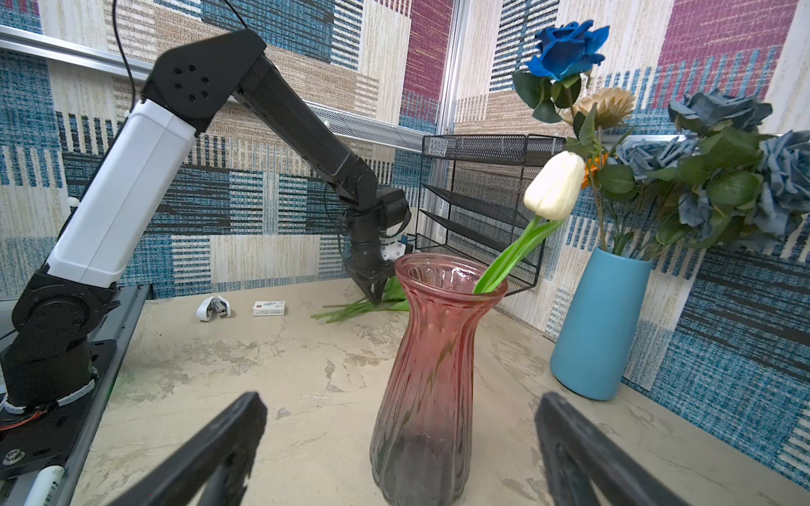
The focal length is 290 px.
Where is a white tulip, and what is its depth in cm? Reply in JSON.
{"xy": [552, 192], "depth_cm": 19.6}
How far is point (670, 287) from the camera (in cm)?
48.4
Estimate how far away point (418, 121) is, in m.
0.862
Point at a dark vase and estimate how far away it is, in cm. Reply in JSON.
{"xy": [423, 429], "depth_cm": 25.1}
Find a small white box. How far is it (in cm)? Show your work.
Location: (265, 308)
Edges: (253, 308), (284, 308)
Size in pixels = 284 − 253 = 31 px
Real size ≈ 6.0 cm
Depth = focal length × real size ÷ size in pixels = 290 × 6.0 ÷ 31 = 56.1 cm
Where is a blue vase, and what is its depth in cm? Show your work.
Location: (595, 341)
Edges: (578, 393), (621, 256)
Size in pixels = √((621 − 578)² + (393 − 256)²) = 144 px
Real size ≈ 20.9 cm
Depth = focal length × real size ÷ size in pixels = 290 × 20.9 ÷ 144 = 42.1 cm
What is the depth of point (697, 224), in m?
0.356
